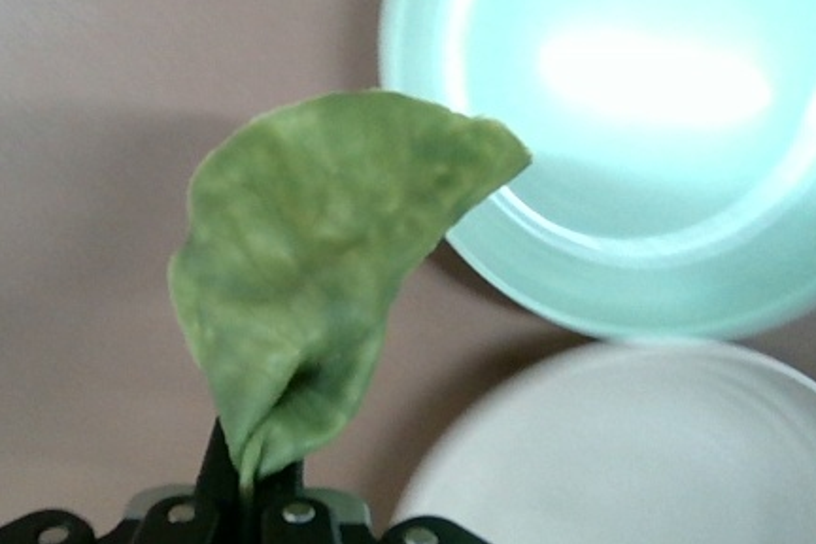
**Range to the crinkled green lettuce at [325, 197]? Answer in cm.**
The depth is 14.6 cm.

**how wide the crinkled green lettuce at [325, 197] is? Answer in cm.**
Around 4.7 cm, I'd say.

